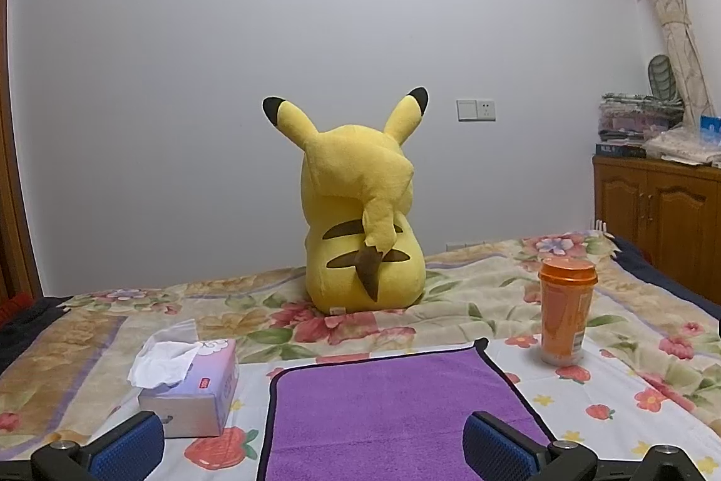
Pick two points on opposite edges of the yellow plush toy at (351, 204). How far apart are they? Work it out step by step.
Actual size ≈ 35.4 cm
Edge pixels: (347, 125), (358, 310)
Size in the image = √((358 − 347)² + (310 − 125)²) = 185 px
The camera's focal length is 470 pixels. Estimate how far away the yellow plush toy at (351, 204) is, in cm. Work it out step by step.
Distance from the camera = focal length × actual size ÷ size in the image = 470 × 35.4 ÷ 185 = 89.9 cm
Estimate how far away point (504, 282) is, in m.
0.97
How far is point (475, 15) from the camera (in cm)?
161.1
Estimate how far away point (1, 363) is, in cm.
66.8
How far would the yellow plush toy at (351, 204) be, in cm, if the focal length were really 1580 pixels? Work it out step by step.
Distance from the camera = focal length × actual size ÷ size in the image = 1580 × 35.4 ÷ 185 = 302.3 cm
